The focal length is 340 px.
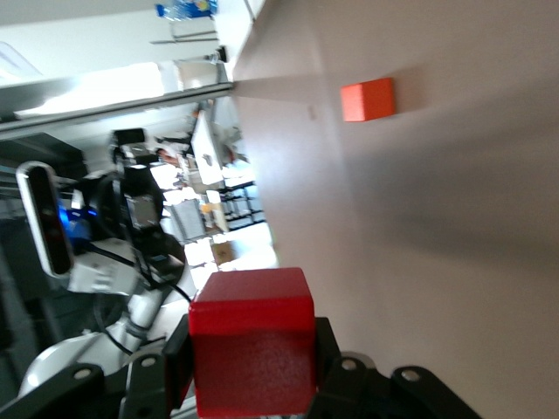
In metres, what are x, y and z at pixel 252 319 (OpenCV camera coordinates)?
(-0.012, 0.044, 0.136)

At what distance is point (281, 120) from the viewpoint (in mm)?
871

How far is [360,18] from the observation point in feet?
1.52

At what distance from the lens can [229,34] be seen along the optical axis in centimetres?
112.6

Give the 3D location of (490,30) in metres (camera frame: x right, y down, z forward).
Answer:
(0.186, -0.161, 0.298)

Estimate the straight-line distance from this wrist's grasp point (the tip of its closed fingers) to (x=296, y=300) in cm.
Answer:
3.9

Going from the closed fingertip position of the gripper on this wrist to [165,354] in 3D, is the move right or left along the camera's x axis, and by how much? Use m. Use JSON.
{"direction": "left", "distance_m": 0.032}

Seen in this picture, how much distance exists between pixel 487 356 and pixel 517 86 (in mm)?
310

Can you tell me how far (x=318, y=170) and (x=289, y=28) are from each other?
29.5 centimetres

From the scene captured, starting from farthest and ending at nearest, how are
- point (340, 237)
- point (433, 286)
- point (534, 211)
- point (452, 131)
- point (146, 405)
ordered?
point (340, 237), point (433, 286), point (452, 131), point (534, 211), point (146, 405)

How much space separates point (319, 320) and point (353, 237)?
1.741 ft

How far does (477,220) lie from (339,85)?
318 millimetres

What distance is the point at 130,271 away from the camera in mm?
389

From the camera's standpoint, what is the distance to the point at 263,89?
94.5cm

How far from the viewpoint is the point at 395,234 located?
522mm

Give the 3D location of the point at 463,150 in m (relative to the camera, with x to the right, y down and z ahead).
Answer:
(0.194, -0.065, 0.359)

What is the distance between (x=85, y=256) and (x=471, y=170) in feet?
1.40

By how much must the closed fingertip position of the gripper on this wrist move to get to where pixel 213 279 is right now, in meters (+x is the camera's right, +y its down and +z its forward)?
(-0.023, -0.026, 0.002)

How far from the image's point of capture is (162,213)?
384 millimetres

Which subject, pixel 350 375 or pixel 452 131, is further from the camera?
pixel 452 131

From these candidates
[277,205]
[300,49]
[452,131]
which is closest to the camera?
[452,131]

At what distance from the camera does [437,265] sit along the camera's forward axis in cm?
45.0

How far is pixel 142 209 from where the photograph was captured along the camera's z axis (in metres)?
0.37

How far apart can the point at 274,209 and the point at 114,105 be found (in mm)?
666

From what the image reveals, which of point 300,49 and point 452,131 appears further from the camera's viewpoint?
point 300,49

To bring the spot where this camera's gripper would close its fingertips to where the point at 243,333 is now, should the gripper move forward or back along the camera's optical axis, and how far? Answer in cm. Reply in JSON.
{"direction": "back", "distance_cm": 2.7}

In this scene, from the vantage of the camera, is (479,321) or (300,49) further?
(300,49)
